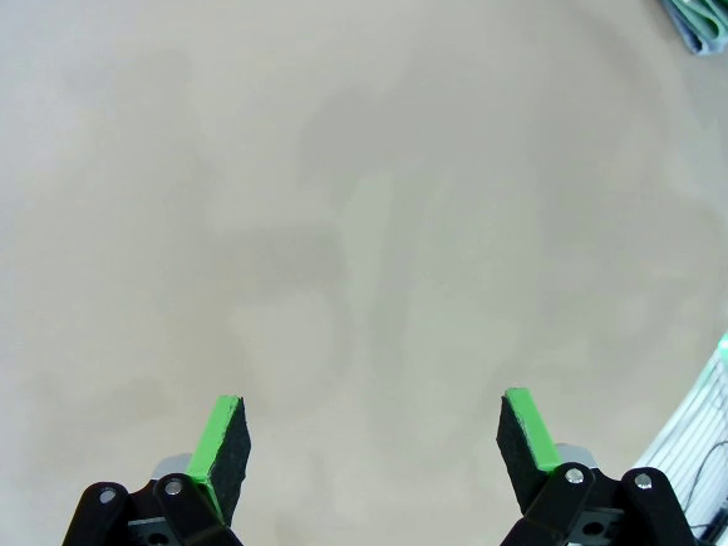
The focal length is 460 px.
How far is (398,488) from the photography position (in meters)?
0.27

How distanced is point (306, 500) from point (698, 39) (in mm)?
610

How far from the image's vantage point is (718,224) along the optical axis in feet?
1.28

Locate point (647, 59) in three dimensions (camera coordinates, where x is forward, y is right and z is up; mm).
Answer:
(359, 282, 215)

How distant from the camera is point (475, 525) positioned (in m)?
0.29

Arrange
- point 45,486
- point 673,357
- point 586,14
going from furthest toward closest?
point 673,357 > point 586,14 > point 45,486

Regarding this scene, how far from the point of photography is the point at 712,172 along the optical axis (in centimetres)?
38.9

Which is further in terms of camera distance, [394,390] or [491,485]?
[491,485]

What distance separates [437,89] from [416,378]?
188 mm

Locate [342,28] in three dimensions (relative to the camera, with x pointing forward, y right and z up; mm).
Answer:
(263, -15, 157)

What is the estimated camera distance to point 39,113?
20.7 centimetres

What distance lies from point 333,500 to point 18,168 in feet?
0.90

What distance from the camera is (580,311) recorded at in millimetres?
317

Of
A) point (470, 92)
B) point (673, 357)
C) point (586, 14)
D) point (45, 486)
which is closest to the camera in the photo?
point (45, 486)

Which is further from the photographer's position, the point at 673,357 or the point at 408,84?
the point at 673,357

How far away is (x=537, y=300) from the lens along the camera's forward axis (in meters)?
0.30

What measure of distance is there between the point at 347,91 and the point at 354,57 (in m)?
0.03

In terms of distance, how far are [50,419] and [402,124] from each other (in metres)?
0.28

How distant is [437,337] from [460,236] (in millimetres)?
65

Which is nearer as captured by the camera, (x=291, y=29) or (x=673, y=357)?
(x=291, y=29)

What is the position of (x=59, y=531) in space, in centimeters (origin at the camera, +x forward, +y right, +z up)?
(20.3, -18.9, -15.9)

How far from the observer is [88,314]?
21.8cm

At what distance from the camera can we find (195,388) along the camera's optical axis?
235 millimetres
